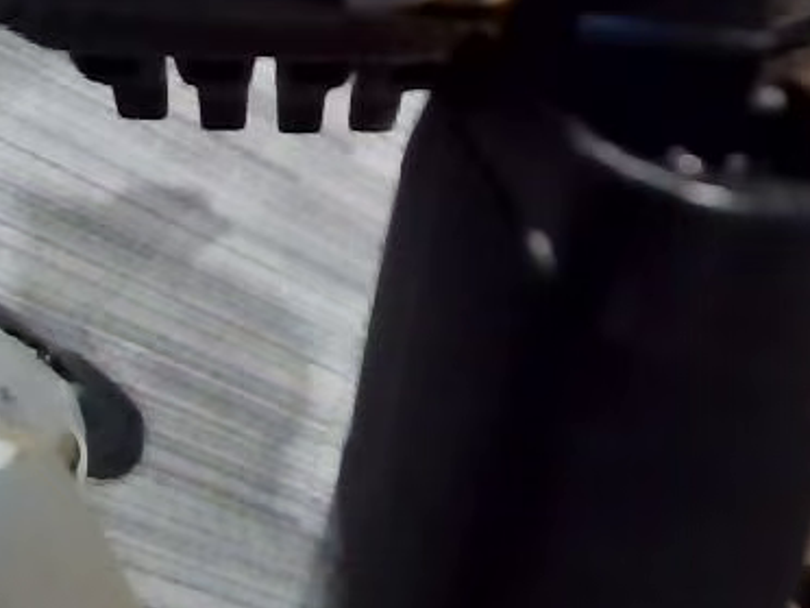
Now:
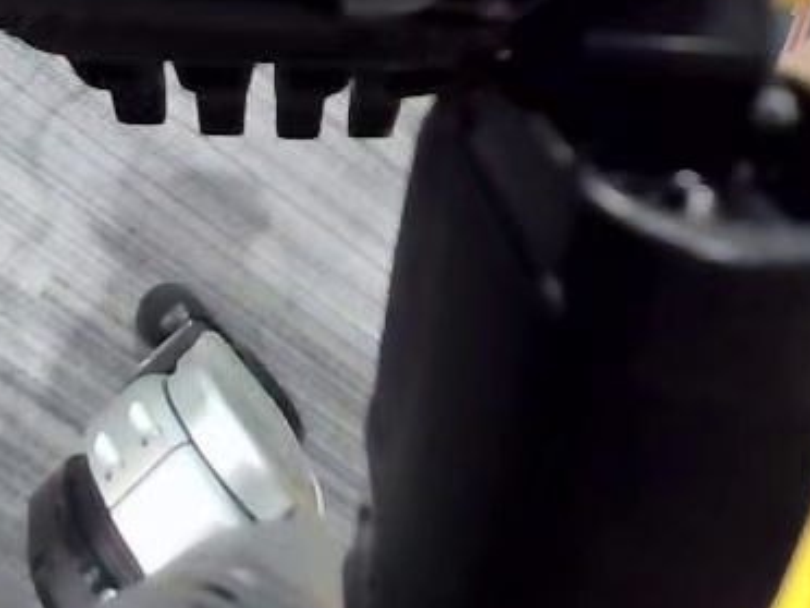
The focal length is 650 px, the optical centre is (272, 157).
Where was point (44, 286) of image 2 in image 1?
out of view
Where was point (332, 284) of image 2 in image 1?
[160, 270]
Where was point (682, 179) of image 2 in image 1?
on the gripper
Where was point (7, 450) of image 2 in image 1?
out of view
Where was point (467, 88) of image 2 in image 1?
on the gripper
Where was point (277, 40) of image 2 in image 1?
on the gripper
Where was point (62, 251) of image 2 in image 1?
out of view
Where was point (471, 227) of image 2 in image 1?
on the gripper
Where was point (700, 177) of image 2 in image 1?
on the gripper
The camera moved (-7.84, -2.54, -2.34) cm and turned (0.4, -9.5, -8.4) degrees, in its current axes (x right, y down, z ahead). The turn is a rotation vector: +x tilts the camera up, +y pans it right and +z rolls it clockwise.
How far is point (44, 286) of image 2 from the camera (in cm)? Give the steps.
Same point in image 1: out of view, so can't triangulate
Depth by eye ≈ 59.0 cm
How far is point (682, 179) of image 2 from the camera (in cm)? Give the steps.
Same point in image 1: it moves with the camera, so can't triangulate
Depth by eye ≈ 6.1 cm
